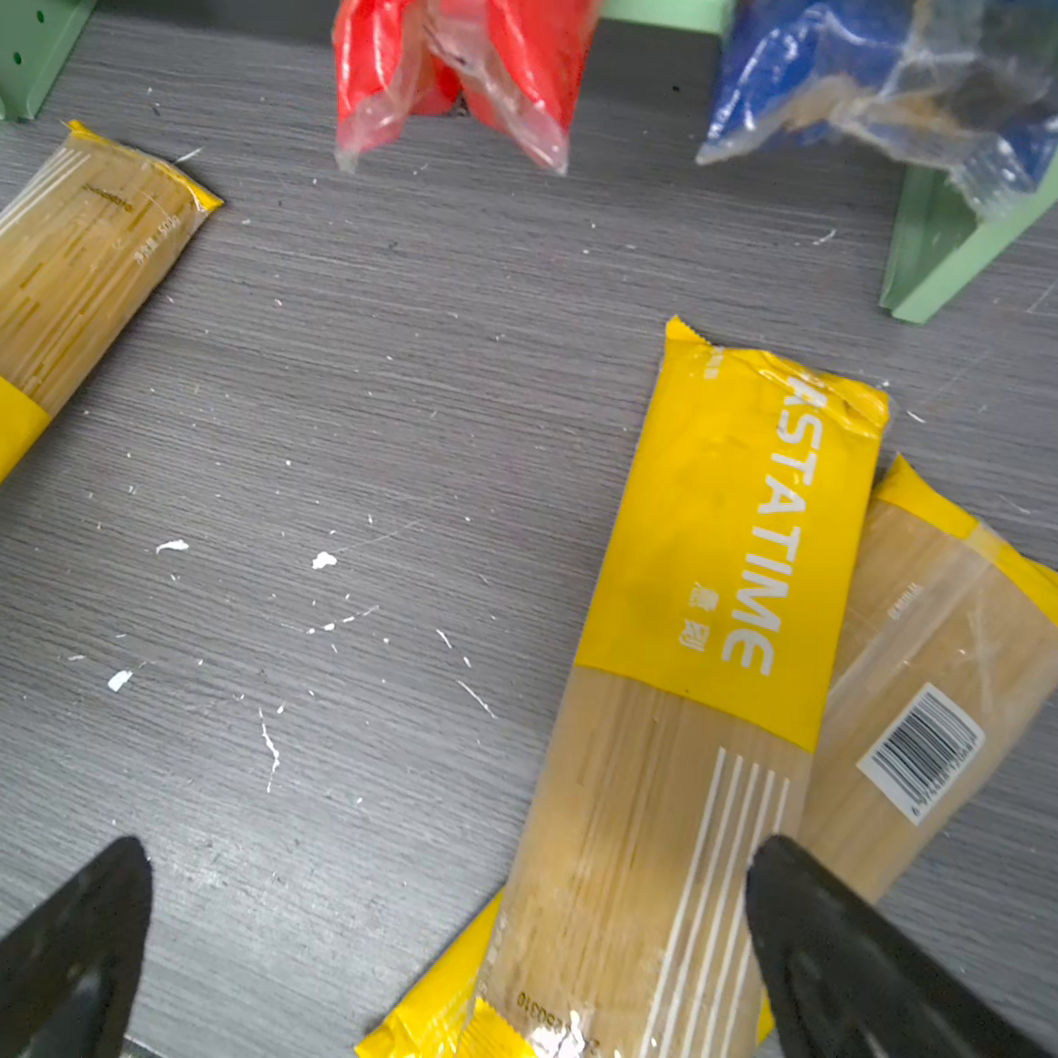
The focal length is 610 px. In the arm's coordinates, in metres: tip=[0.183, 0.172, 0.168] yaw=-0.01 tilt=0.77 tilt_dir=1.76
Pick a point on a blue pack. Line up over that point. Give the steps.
Blue pack: pixel (887, 68)
Where the gripper would land: (524, 765)
Error right in the image ~ 0.095 m
Error up in the image ~ 0.146 m
Image right, in the arm's axes = (cos(yaw), sin(yaw)) = (cos(-0.01), sin(-0.01)) = (1.000, -0.010)
Image up, in the arm's axes = (-sin(yaw), cos(yaw)) = (0.010, 1.000)
Move = error right * image right + error up * image up = 0.095 * (1.000, -0.010) + 0.146 * (0.010, 1.000) = (0.096, 0.145) m
New position = tip + move = (0.183, 0.172) + (0.096, 0.145) = (0.279, 0.317) m
Distance to move = sqrt(0.096**2 + 0.145**2) = 0.174 m
Already lined up (within 0.02 m)? 0.174 >= 0.02, so no
